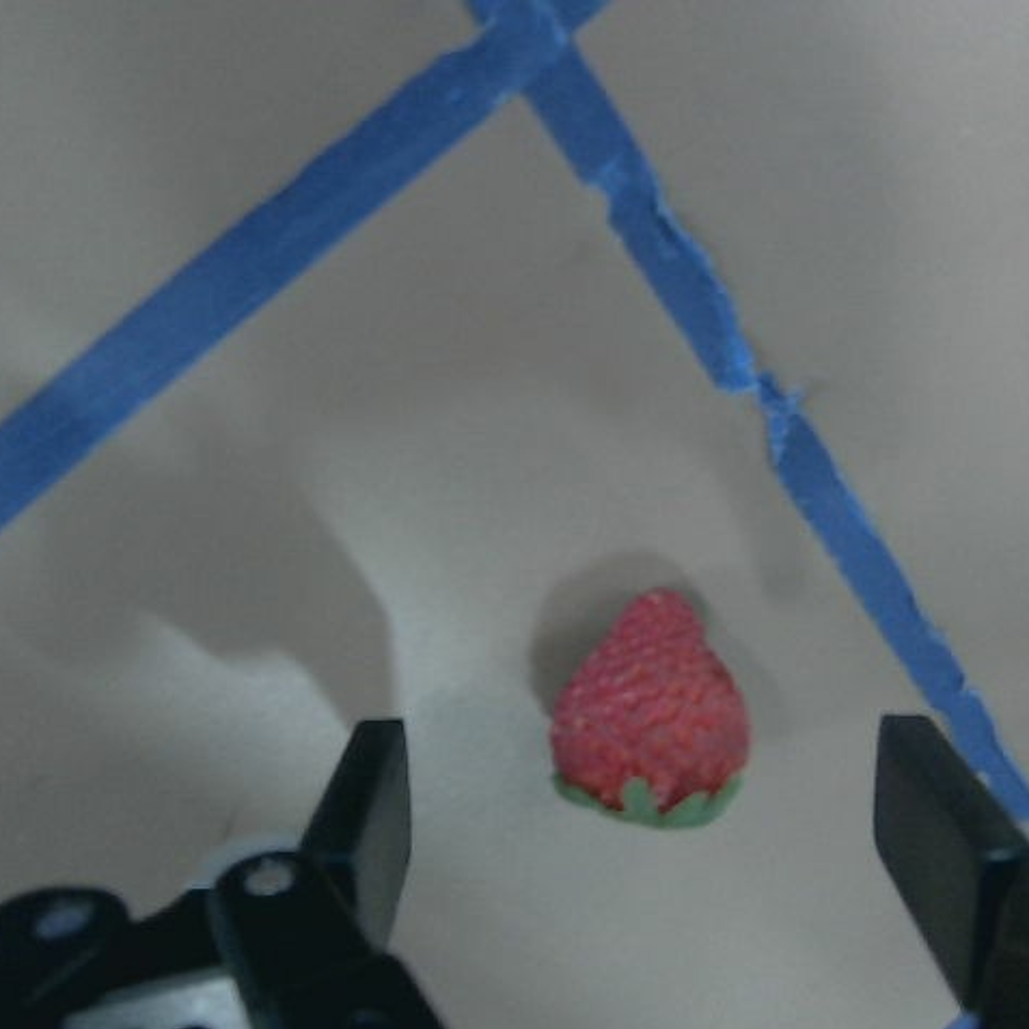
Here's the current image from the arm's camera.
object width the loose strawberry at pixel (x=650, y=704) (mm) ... 29
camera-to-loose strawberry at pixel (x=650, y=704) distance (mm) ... 149
